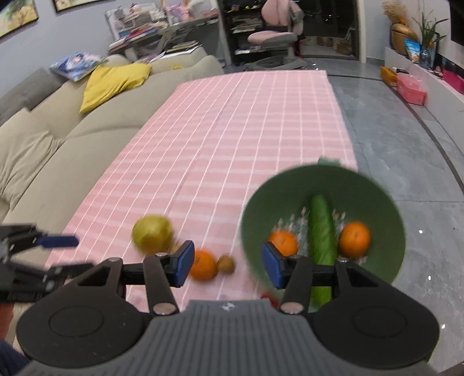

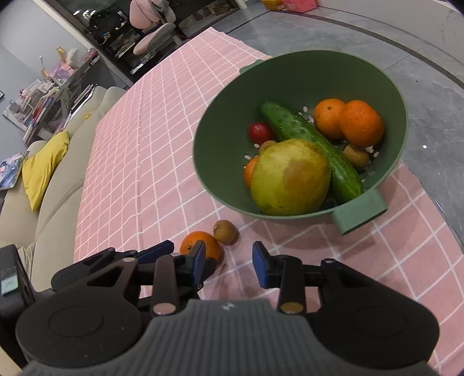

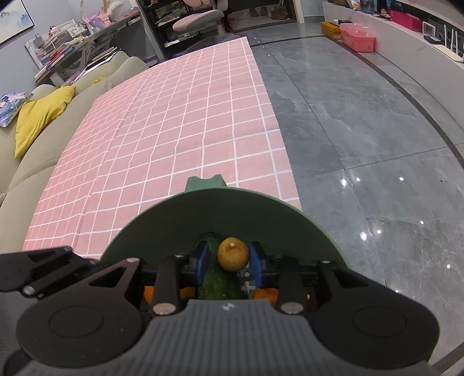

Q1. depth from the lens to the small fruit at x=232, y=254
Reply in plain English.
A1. The small fruit at x=232, y=254 sits about 14 cm away.

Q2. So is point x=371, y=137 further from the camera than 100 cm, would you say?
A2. No

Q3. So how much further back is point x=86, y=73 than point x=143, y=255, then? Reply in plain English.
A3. It's 89 cm farther away.

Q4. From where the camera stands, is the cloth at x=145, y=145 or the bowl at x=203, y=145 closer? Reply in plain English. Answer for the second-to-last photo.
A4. Should be the bowl.

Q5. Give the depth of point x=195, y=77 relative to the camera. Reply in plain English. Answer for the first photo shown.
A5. The camera is 114 cm from point x=195, y=77.

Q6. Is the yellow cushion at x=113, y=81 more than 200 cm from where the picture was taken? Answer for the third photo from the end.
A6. No

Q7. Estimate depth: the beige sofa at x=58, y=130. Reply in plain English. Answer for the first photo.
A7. I'd say 91 cm.

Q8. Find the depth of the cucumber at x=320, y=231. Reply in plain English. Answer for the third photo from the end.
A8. Depth: 26 cm.

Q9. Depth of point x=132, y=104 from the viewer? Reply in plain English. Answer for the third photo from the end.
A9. Its depth is about 88 cm.

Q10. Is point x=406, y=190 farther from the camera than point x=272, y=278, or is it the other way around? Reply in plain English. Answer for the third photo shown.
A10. I think point x=406, y=190.

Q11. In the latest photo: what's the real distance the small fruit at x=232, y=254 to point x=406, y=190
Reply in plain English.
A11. My estimate is 75 cm.

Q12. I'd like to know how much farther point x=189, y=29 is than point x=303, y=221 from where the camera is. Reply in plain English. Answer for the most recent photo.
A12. Roughly 131 cm farther from the camera.

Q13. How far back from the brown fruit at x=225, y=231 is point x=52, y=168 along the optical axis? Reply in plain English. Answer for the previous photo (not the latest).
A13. About 69 cm.

